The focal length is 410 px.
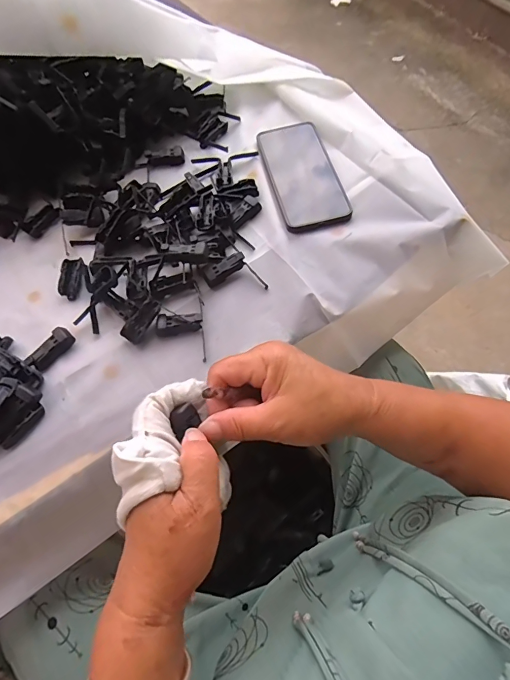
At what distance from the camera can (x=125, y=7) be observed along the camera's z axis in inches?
17.34

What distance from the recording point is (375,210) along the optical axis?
0.460 m

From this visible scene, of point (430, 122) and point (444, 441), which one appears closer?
point (444, 441)

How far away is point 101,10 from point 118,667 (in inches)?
22.57

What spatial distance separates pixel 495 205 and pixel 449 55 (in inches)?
28.45

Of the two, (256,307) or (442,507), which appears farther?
(256,307)

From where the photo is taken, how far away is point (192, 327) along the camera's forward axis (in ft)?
1.338

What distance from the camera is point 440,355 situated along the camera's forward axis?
944 mm

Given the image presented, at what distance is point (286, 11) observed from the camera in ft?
5.484

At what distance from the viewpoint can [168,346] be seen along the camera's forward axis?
412mm

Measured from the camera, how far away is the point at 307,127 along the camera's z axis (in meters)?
0.526

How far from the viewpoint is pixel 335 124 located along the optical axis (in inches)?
20.53

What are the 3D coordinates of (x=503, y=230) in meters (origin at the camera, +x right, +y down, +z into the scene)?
(0.691, -0.304, 1.131)

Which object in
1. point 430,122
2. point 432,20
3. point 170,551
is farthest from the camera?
point 432,20

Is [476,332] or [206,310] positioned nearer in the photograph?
[206,310]

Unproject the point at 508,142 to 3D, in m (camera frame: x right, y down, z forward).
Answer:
(0.779, -0.606, 1.249)

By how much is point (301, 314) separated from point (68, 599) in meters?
0.352

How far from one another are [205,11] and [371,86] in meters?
0.835

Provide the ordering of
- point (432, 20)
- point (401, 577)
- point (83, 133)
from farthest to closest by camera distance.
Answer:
point (432, 20), point (83, 133), point (401, 577)

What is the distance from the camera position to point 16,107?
1.426 ft

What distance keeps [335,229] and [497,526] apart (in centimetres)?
32.7

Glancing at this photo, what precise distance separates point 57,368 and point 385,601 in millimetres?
345

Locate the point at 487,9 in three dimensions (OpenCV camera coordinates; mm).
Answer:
(840, -1193, 1470)
